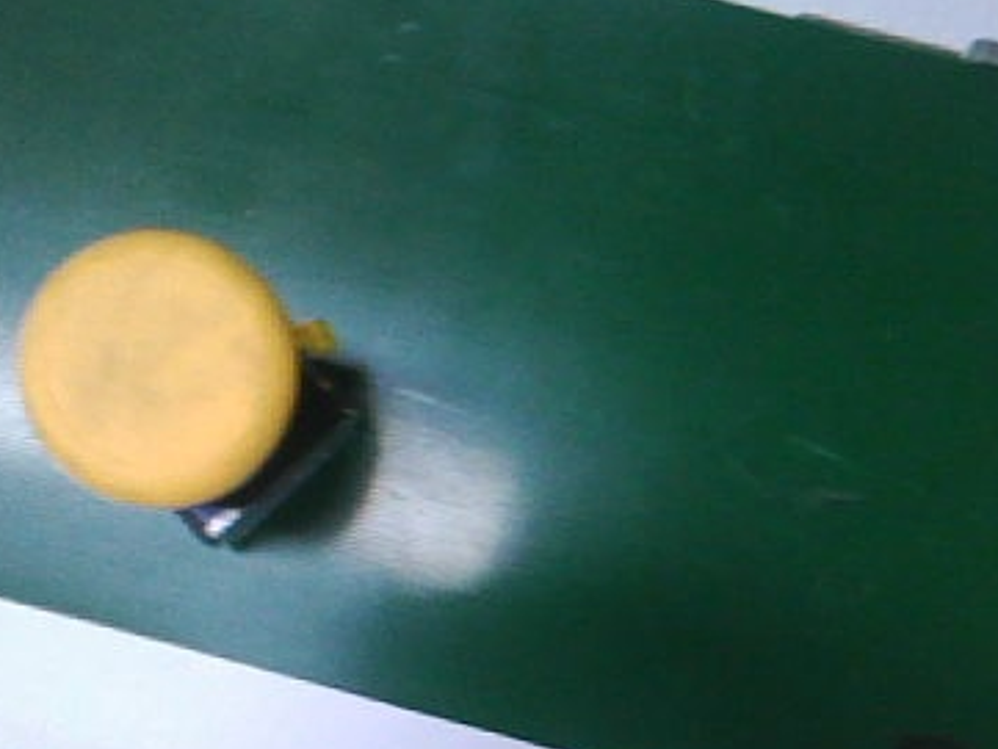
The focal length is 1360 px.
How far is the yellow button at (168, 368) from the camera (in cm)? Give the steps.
Real size ≈ 3.8 cm
Endpoints: (20, 368), (297, 368)
Size in pixels = 297 − 20 = 277 px
Distance from the camera = focal length × real size / size in pixels = 1360 × 3.8 / 277 = 18.7 cm
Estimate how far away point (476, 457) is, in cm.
25.8
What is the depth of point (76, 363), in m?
0.185
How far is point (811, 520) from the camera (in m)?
0.256
